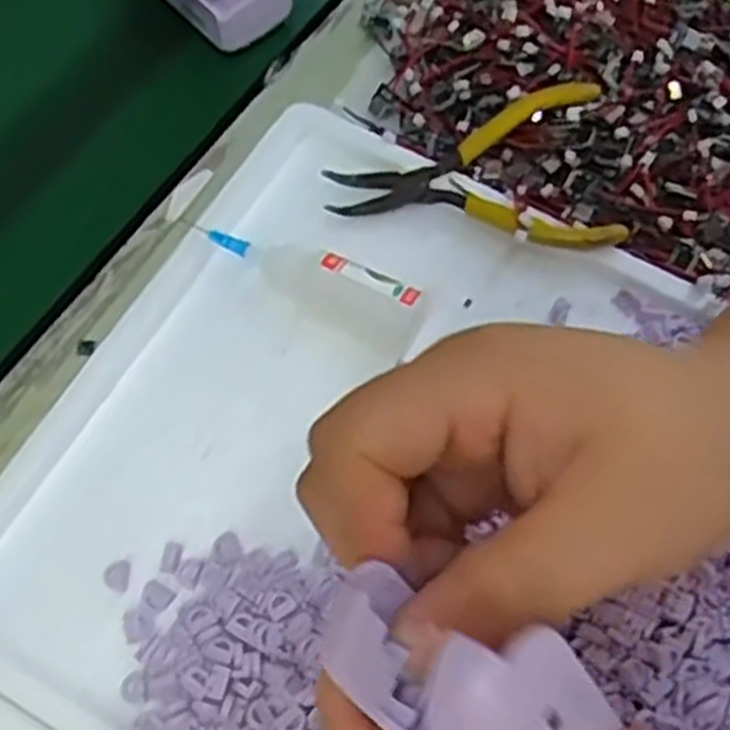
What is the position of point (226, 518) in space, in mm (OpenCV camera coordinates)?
(-49, 54, 314)

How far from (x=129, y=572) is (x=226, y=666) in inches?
1.94

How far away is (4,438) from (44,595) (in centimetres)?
7.0

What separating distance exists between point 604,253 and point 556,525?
200mm

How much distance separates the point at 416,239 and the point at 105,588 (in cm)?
17.7

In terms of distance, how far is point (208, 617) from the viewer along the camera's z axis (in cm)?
29.6

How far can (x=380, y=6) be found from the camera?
0.439m

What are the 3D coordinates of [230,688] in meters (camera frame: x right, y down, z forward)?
(-0.044, 0.105, 0.285)

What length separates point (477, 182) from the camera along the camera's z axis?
0.365 meters

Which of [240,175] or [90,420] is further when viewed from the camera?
[240,175]

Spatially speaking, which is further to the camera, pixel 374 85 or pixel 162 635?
pixel 374 85

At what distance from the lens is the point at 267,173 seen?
0.368 meters

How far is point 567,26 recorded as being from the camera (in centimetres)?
37.9

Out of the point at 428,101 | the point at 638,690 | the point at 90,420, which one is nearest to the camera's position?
the point at 638,690

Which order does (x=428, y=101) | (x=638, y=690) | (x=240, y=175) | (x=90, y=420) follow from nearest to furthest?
1. (x=638, y=690)
2. (x=90, y=420)
3. (x=240, y=175)
4. (x=428, y=101)

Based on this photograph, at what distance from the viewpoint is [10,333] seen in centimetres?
63.6

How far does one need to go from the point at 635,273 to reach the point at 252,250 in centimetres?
15.1

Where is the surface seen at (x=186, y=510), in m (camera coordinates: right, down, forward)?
(-0.064, 0.052, 0.317)

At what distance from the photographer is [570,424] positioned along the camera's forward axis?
18.4 centimetres

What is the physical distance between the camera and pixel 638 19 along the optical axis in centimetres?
37.7

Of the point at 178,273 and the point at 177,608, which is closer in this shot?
the point at 177,608

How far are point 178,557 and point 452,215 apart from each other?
17.1 cm

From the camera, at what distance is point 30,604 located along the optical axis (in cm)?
30.2
